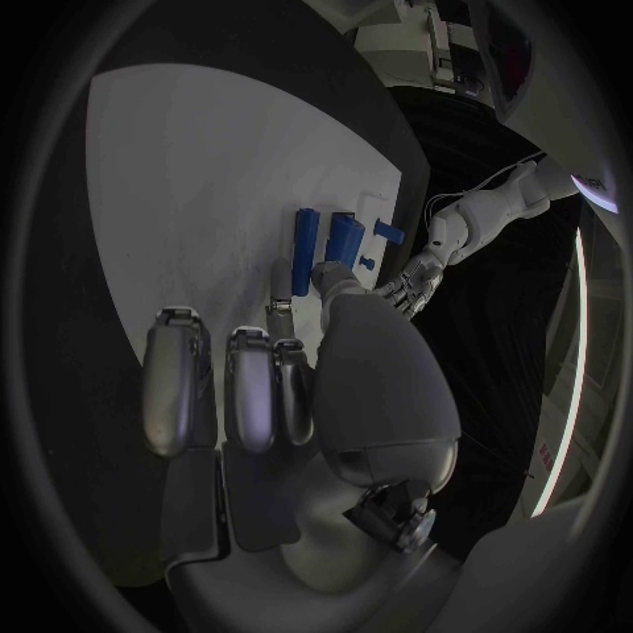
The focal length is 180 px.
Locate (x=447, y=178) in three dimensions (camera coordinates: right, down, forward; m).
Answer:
(0.852, -0.691, 0.794)

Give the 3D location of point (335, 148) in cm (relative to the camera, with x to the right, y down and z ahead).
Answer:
(2.2, -12.7, 13.9)

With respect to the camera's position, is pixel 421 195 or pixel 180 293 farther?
pixel 421 195

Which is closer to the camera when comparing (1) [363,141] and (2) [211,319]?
(2) [211,319]

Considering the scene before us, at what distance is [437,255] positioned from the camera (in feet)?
1.139

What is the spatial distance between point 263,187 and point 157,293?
86 mm

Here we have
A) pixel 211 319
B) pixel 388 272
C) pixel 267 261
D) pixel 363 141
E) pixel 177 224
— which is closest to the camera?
pixel 177 224

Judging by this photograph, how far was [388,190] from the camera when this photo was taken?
0.820 feet

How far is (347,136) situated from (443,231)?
1.063ft

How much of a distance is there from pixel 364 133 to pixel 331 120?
0.063 metres

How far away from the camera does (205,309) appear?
108mm

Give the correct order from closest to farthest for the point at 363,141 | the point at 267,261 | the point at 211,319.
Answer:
the point at 211,319, the point at 267,261, the point at 363,141

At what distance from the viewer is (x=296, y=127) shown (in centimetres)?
10.3

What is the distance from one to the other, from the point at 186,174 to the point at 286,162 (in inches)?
2.79

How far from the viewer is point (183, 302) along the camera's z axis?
94mm

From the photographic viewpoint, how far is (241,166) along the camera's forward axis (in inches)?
3.53

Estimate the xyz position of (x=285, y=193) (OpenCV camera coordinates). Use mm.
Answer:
(-20, -75, 122)

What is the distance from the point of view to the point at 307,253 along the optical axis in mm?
136

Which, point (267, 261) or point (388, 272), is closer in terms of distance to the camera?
point (267, 261)

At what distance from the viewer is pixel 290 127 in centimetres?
10.0

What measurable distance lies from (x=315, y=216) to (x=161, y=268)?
10.6 cm

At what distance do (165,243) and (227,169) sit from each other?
4.9 centimetres

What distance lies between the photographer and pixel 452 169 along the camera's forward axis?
75.3cm
